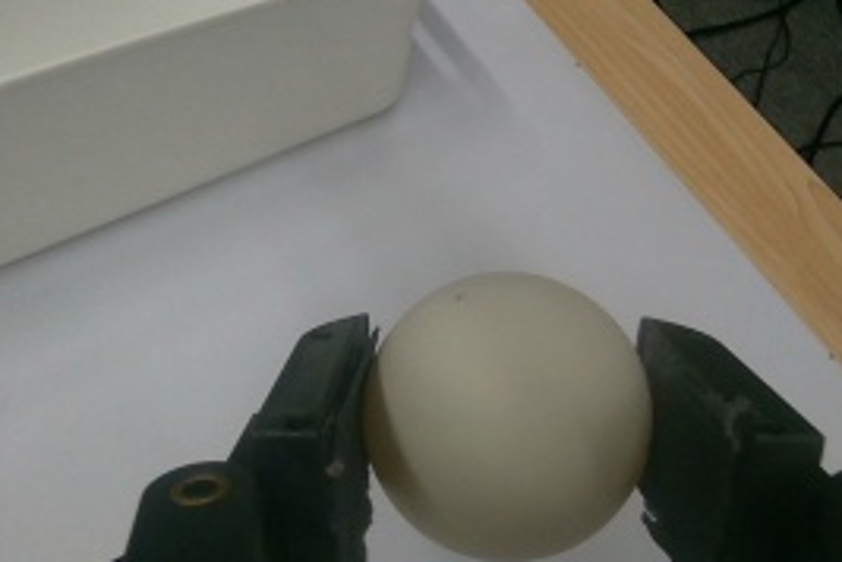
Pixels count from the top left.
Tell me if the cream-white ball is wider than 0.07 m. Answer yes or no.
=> no
